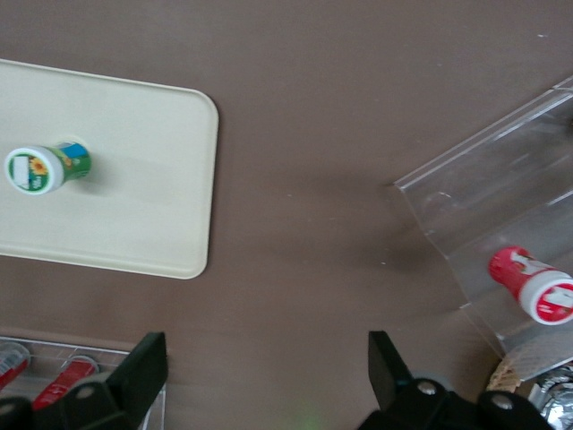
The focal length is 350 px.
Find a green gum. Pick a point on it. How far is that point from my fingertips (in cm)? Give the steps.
Where the fingertips would meet: pixel (269, 334), depth ≈ 15.5 cm
Green gum: pixel (47, 167), depth ≈ 38.1 cm
Ahead = object depth - fingertip depth = 38.1 - 15.5 = 22.6 cm
Right of the fingertips ≈ -26.2 cm
Down from the fingertips ≈ -10.7 cm
Straight-line distance = √(ahead² + right² + down²) = √(22.6² + (-26.2)² + (-10.7)²) = 36.2 cm
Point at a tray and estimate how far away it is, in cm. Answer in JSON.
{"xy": [151, 215], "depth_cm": 48.7}
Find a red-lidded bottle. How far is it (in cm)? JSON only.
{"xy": [534, 285], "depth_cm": 34.1}
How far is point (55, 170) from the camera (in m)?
0.39
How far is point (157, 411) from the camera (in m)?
0.60
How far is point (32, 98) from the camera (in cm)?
43.5
